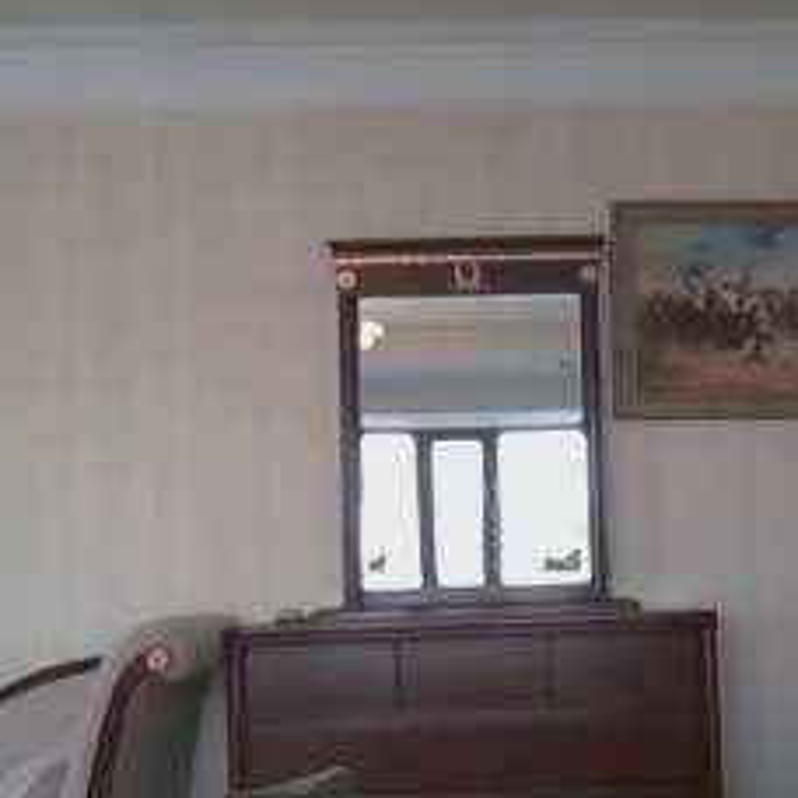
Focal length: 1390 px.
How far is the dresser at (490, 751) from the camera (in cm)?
323.2
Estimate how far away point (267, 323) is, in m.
3.743
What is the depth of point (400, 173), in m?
3.792
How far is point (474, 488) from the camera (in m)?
3.715
